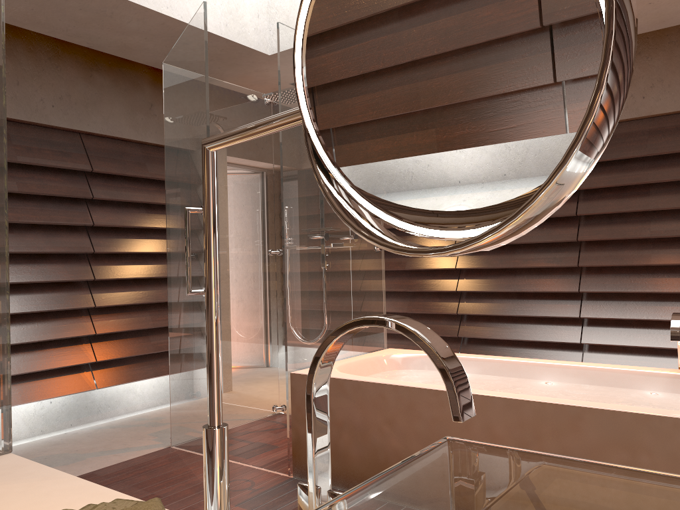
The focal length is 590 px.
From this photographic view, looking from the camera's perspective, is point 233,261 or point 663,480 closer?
point 663,480

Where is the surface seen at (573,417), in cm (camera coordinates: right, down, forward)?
(81, 56, 205)

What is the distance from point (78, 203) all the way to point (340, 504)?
13.4 feet

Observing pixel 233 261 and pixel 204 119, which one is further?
pixel 233 261

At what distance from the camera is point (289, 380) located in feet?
9.34

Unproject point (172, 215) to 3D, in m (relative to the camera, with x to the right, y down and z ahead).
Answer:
(-0.92, -0.22, 3.23)

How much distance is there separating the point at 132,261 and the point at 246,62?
170 centimetres

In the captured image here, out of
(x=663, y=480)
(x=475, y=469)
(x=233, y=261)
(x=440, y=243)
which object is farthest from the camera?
(x=440, y=243)

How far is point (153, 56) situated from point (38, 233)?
56.5 inches

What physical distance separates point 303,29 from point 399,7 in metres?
0.06

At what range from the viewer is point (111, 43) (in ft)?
12.7

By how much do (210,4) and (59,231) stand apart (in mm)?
1805

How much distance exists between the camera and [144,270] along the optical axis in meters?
4.44

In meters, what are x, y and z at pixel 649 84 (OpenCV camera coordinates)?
(2.17, -1.19, 4.13)

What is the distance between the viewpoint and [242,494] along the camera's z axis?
2618 mm

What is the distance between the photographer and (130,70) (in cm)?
446

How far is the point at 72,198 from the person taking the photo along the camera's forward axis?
13.4ft

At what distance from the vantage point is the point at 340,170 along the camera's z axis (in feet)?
1.12

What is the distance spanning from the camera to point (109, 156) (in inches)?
169

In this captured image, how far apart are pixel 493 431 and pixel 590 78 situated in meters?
2.16

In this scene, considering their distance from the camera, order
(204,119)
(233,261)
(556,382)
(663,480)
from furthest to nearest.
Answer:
(233,261)
(556,382)
(204,119)
(663,480)

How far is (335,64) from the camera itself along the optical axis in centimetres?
32

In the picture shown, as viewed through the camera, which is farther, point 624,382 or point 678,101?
point 678,101
